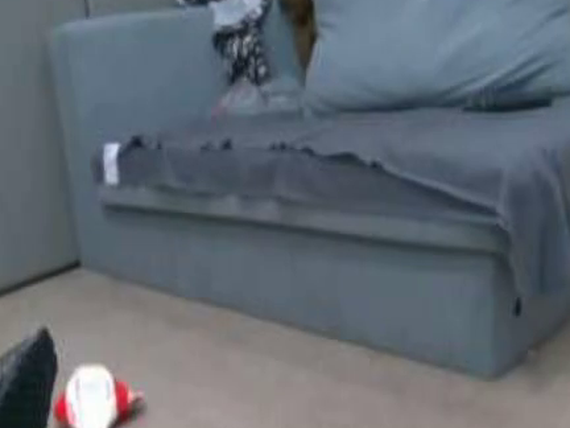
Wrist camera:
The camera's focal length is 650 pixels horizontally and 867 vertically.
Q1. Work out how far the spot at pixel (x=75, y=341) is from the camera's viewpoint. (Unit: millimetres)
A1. 1393 millimetres.

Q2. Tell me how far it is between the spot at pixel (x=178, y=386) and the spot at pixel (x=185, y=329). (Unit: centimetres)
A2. 26.1 centimetres.

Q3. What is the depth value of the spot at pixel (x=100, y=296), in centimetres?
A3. 167.6 centimetres.

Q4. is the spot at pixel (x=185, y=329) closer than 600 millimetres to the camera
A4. Nope.

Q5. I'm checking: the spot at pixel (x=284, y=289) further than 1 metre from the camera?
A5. Yep.

